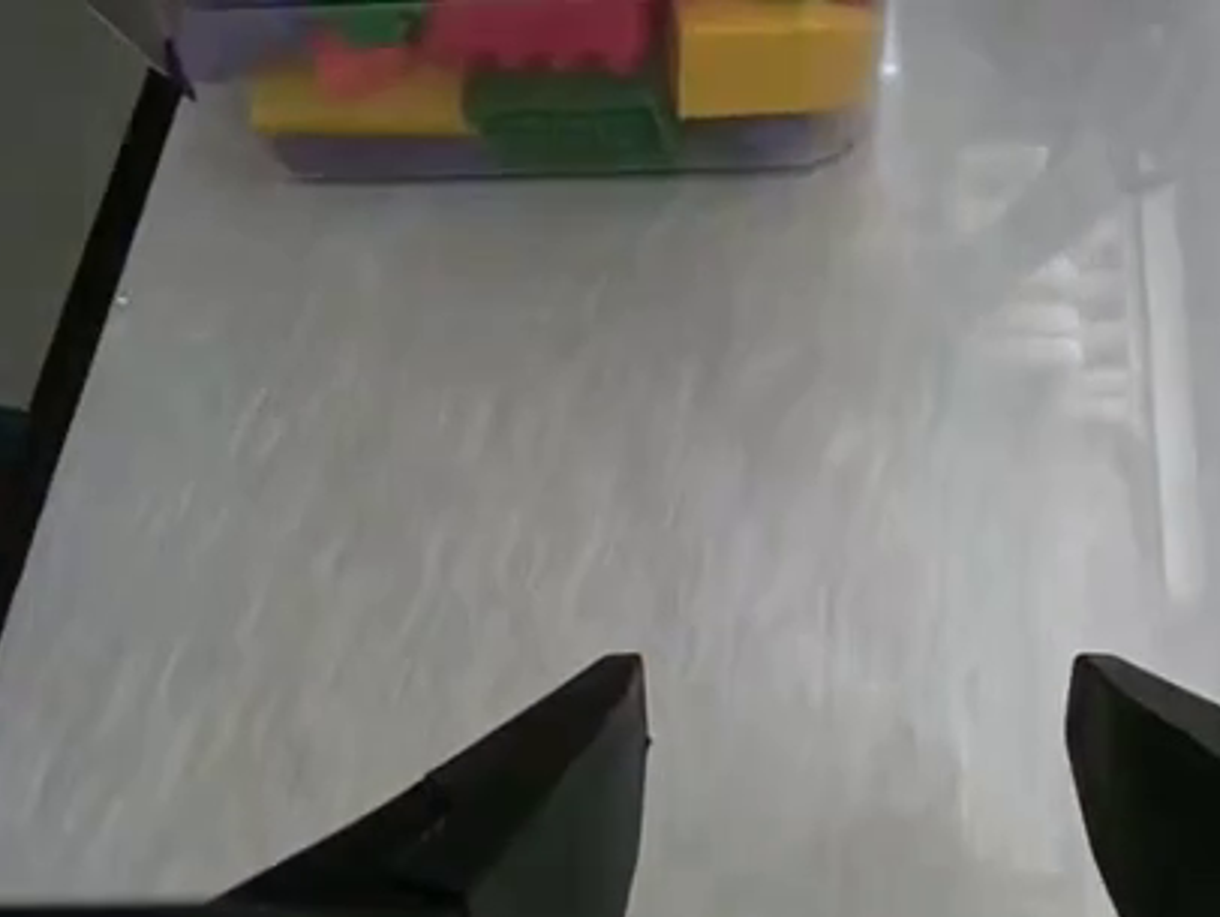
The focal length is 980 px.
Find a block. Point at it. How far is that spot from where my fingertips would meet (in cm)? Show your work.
Where the fingertips would meet: at (853, 708), depth ≈ 10.9 cm
Block: at (773, 58), depth ≈ 29.0 cm
Forward = object depth - fingertip depth = 29.0 - 10.9 = 18.1 cm
Right of the fingertips ≈ -0.6 cm
Down from the fingertips ≈ -16.3 cm
Distance = sqrt(forward^2 + right^2 + down^2) = sqrt(18.1^2 + (-0.6)^2 + (-16.3)^2) = 24.4 cm
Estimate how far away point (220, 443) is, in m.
0.327
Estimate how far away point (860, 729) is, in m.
0.271
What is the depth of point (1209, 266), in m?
0.304
